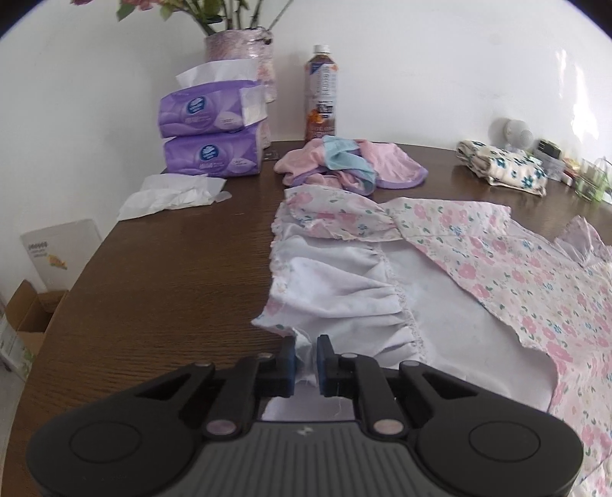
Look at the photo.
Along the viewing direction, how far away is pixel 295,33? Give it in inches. Pixel 295,33 sits about 16.5 in away.
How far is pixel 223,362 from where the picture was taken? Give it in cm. Estimated at 16.6 cm.
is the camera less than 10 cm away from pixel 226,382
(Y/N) Y
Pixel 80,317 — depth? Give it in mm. Looks like 186 mm.
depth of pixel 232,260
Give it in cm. Somewhere near 24.3 cm.
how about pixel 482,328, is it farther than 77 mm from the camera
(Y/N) Y
